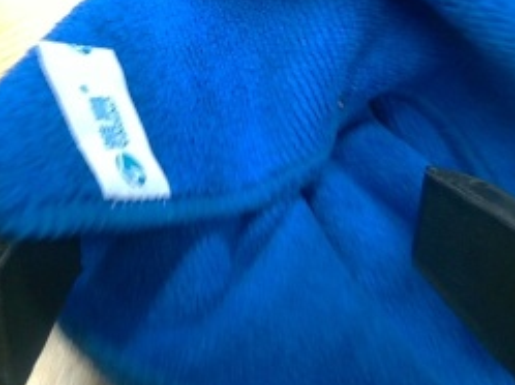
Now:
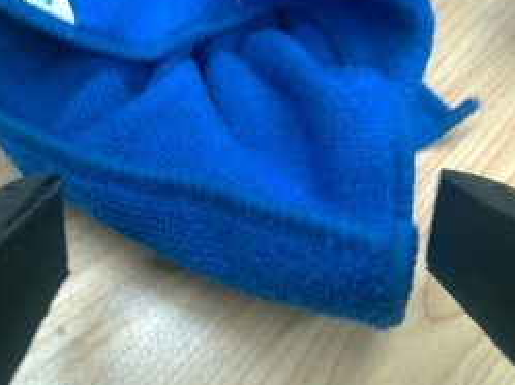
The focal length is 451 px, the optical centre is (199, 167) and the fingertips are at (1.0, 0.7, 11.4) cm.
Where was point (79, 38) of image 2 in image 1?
[178, 214]
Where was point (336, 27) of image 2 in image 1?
[460, 128]
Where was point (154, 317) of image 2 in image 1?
out of view
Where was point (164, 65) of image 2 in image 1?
[270, 211]
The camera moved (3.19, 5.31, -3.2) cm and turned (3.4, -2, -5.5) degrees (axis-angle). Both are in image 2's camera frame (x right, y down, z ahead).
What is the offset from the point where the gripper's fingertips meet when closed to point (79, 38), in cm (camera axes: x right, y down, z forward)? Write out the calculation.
In image 1: (178, 214)
Lens distortion: small
With the camera's turn undone = (178, 214) rotated by (-3.4, 2, 5.5) degrees = (188, 240)
Shift in y = 240 - 38 = 202 px
Pixels from centre = 240 - 167 = 73 px
Depth = (focal length · move down - pixels from centre · move ahead) / shift = (451 · 5.31 - 73 · (-3.2)) / 202 = (2394.81 - (-233.6)) / 202 = 2628.41 / 202 = 13.0 cm
Right of the camera = (x - centre x) · depth / focal length = (79 - 199) · 13.0 / 451 = -3.5 cm
Down from the camera = (y - centre y) · depth / focal length = (38 - 167) · 13.0 / 451 = -3.7 cm
From the fingertips = (right, down, depth) - fingertips = (-3.5, -3.7, 13.0) - (1.0, 0.7, 11.4) = (-4.5, -4.4, 1.6) cm
Would closing now pinch that exact spot? no
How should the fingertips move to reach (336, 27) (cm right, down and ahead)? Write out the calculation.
In image 1: (460, 128)
Lens distortion: small
With the camera's turn undone = (460, 128) rotated by (-3.4, 2, 5.5) degrees = (482, 181)
Shift in y = 181 - 27 = 154 px
Pixels from centre = 181 - 167 = 14 px
Depth = (focal length · move down - pixels from centre · move ahead) / shift = (451 · 5.31 - 14 · (-3.2)) / 154 = (2394.81 - (-44.8)) / 154 = 2439.61 / 154 = 15.8 cm
Right of the camera = (x - centre x) · depth / focal length = (336 - 199) · 15.8 / 451 = 4.8 cm
Down from the camera = (y - centre y) · depth / focal length = (27 - 167) · 15.8 / 451 = -4.9 cm
From the fingertips = (right, down, depth) - fingertips = (4.8, -4.9, 15.8) - (1.0, 0.7, 11.4) = (3.8, -5.6, 4.4) cm
Would closing now pinch that exact spot? no
